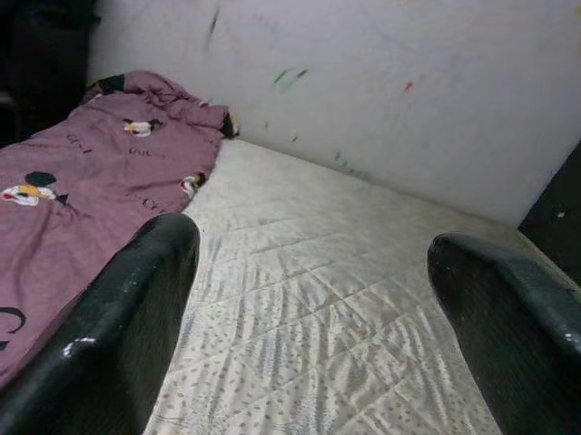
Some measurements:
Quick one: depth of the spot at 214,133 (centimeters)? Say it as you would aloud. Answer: one hundred twenty-five centimetres
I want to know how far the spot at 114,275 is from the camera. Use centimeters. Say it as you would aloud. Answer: seven centimetres
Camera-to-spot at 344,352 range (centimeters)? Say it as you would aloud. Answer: sixty-four centimetres
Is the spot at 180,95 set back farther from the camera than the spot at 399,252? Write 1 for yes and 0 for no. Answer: 1
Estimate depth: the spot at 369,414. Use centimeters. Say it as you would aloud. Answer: fifty-five centimetres
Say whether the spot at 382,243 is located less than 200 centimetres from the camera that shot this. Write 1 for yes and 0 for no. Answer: 1
